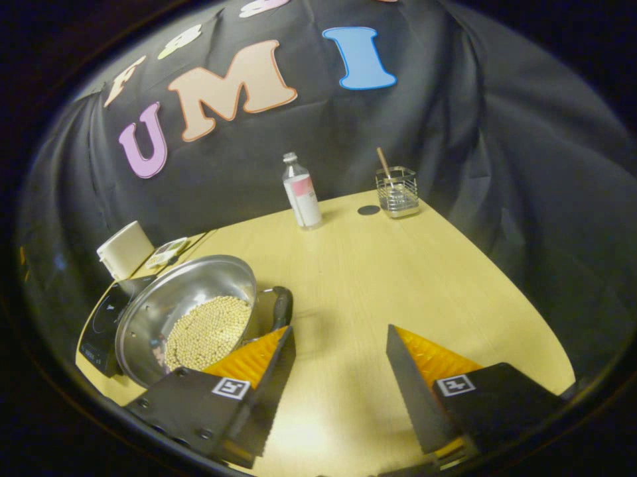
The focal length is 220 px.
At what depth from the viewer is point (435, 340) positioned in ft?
0.577

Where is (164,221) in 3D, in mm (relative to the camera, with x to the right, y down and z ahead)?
(-621, -80, 688)

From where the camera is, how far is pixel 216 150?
54.7 centimetres

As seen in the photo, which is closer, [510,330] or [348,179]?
[510,330]

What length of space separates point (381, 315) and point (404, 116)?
0.584 m

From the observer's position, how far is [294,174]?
433 millimetres

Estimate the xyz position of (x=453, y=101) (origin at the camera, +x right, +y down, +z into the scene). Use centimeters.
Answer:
(39.7, -49.3, 42.4)

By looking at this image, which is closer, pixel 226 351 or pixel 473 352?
pixel 473 352

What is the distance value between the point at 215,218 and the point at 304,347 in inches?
24.42

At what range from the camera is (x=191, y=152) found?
0.541 m

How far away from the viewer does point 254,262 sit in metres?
0.426

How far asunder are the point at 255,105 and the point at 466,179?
2.341 ft

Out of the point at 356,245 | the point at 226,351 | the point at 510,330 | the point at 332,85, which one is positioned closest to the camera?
the point at 510,330

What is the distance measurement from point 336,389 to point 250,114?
2.253 ft

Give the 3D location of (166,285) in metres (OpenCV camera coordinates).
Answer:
(-0.266, 0.089, 0.293)

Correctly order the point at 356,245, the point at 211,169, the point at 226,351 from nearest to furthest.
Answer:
1. the point at 226,351
2. the point at 356,245
3. the point at 211,169

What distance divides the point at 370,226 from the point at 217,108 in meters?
0.581

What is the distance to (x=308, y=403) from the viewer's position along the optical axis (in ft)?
0.491

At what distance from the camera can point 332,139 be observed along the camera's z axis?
0.536 metres

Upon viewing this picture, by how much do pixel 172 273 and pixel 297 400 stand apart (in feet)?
0.968

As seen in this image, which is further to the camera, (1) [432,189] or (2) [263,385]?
(1) [432,189]

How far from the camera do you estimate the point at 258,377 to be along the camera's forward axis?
80 mm

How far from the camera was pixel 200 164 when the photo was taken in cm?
57.0
